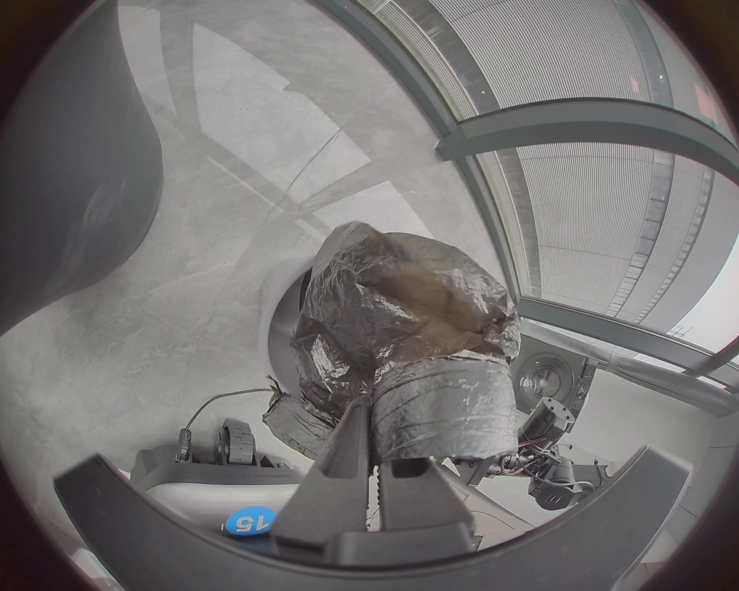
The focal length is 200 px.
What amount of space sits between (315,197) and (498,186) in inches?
32.30

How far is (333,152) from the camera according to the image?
405 mm

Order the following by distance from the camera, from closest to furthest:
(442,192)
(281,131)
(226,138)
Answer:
1. (226,138)
2. (281,131)
3. (442,192)

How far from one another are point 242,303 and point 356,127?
0.509 m

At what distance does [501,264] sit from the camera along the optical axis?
1134mm

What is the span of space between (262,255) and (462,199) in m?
0.781

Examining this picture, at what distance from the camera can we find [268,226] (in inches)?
14.49

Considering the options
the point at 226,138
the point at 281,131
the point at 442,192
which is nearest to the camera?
the point at 226,138

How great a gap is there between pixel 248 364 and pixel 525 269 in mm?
1574

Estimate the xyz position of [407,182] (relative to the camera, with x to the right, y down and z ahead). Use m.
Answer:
(0.117, -0.349, 0.554)

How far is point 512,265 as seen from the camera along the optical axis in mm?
1159

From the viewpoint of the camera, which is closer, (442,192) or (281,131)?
(281,131)

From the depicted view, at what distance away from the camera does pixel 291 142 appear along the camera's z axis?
34.7cm

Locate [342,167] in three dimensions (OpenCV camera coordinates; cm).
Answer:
(-6.5, -31.3, 42.9)

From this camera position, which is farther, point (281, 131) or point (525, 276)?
point (525, 276)

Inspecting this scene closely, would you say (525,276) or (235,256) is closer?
(235,256)

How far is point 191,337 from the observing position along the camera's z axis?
1.033 ft

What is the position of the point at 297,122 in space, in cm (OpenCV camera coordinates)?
(-16.1, -38.6, 33.8)

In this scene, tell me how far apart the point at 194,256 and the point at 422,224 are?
625 mm

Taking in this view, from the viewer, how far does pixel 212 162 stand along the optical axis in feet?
0.886

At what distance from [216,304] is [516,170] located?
106.3 cm

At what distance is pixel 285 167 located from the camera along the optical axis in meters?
0.355

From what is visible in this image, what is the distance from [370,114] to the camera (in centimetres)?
42.9
